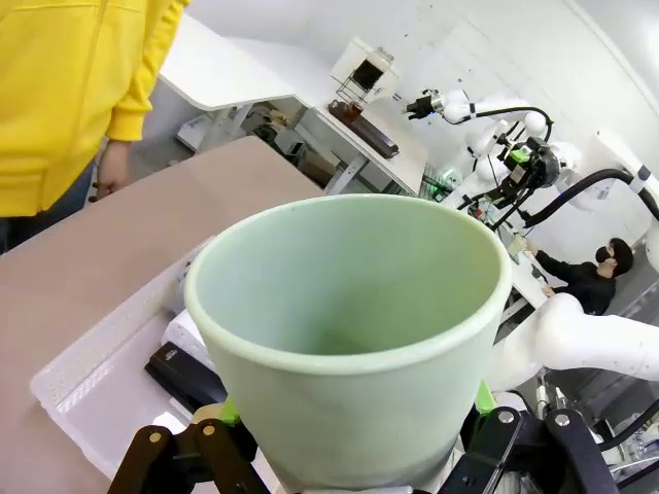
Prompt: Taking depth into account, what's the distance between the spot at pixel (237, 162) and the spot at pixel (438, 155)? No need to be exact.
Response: 281 cm.

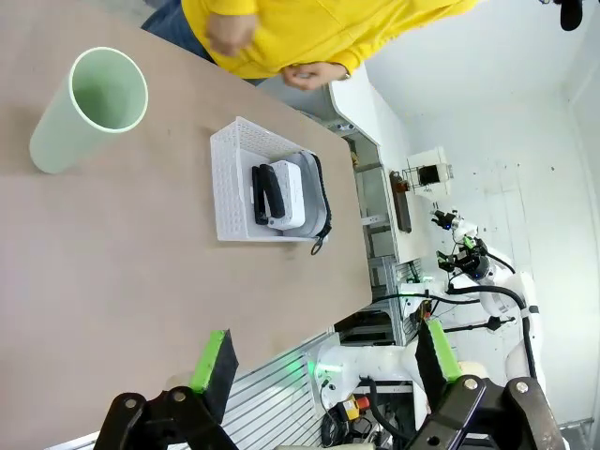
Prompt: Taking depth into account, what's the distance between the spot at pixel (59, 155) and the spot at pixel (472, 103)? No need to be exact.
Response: 371 cm.

